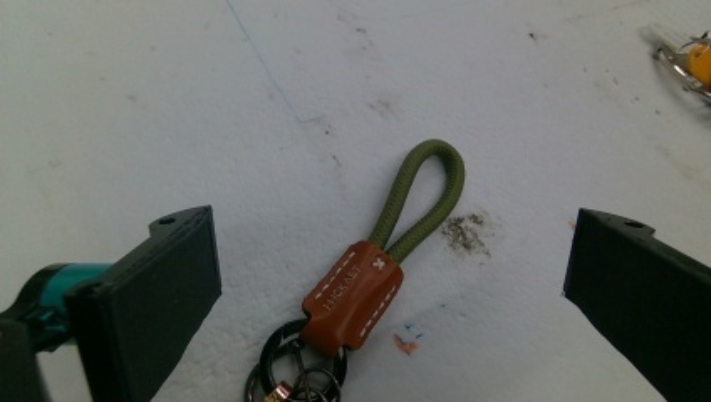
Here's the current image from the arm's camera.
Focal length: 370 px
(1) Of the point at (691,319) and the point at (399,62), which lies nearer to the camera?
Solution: Closer: the point at (691,319)
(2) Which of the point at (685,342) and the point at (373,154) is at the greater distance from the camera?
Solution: The farther one is the point at (373,154).
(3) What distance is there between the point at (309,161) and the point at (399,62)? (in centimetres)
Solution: It comes to 8.3 cm.
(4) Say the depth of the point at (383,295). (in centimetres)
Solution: Looks like 12.5 cm.
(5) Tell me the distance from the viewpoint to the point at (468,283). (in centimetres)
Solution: The camera is 14.7 cm from the point at (468,283).
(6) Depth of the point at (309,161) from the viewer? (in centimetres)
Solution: The depth is 15.9 cm.
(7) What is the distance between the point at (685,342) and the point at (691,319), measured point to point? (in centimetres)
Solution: Estimated: 0.5 cm.
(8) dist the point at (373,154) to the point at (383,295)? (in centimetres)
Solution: About 6.8 cm, straight-line.
